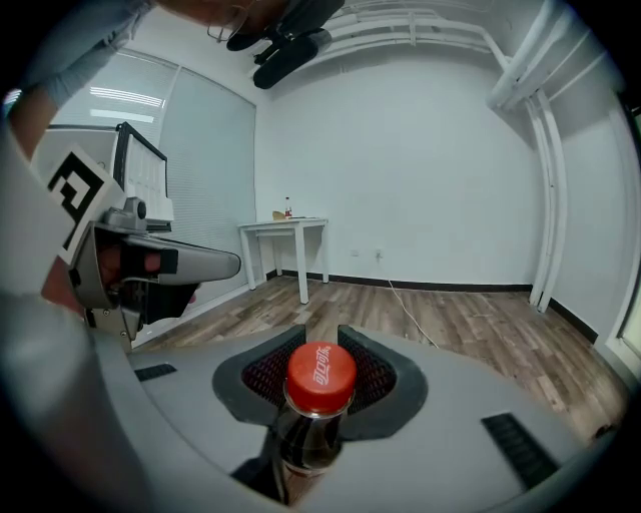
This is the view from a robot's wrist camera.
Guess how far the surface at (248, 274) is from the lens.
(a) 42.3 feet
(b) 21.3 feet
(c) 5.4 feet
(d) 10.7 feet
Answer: (c) 5.4 feet
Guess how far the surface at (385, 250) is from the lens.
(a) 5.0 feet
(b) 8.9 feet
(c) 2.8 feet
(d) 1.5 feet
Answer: (a) 5.0 feet
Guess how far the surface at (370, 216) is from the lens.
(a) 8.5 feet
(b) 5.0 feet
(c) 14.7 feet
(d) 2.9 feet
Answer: (b) 5.0 feet
